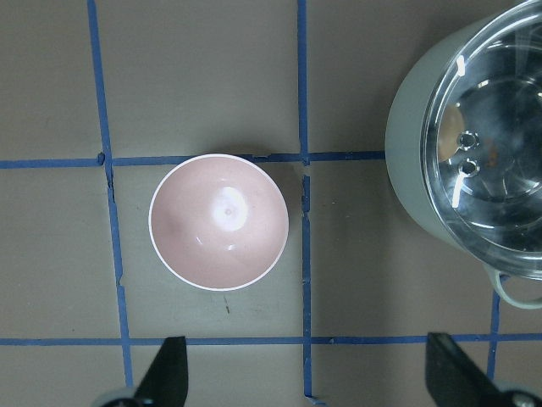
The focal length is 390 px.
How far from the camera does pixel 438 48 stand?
378mm

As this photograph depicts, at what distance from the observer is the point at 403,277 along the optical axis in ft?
1.605

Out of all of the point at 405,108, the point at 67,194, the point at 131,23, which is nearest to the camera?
the point at 405,108

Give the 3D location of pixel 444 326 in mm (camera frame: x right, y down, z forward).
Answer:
(216, 158, 499)

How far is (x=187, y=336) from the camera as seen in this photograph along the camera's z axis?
512mm

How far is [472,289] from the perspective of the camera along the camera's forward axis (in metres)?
0.489

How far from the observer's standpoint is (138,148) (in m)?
0.470

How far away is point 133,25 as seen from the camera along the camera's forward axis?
44.4 cm

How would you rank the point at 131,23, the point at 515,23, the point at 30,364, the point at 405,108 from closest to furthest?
the point at 515,23 → the point at 405,108 → the point at 131,23 → the point at 30,364

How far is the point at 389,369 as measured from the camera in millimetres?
512

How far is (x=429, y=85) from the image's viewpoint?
337mm

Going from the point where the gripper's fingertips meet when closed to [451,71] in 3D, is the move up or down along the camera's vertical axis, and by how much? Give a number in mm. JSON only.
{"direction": "up", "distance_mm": 166}

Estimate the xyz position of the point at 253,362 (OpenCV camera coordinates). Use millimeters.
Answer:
(-28, 210, 516)

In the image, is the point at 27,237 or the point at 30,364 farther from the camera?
the point at 30,364

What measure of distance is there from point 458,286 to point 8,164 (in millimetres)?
575

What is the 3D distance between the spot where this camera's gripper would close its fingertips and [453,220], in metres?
0.238

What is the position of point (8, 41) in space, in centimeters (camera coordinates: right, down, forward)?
(-30.8, -18.7, 45.1)

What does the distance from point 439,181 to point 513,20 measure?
141mm

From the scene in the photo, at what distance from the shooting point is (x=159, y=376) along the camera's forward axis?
117 mm

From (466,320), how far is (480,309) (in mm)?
22

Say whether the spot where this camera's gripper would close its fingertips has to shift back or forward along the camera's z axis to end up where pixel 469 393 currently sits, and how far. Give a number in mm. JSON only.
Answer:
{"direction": "back", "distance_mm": 47}

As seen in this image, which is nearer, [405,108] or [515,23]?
[515,23]

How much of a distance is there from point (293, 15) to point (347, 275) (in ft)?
1.027

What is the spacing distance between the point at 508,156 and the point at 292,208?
0.240m

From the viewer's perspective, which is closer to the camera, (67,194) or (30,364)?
(67,194)

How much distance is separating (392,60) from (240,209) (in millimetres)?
244

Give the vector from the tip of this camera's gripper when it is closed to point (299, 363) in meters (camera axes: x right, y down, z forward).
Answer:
(0.020, 0.152, 0.354)
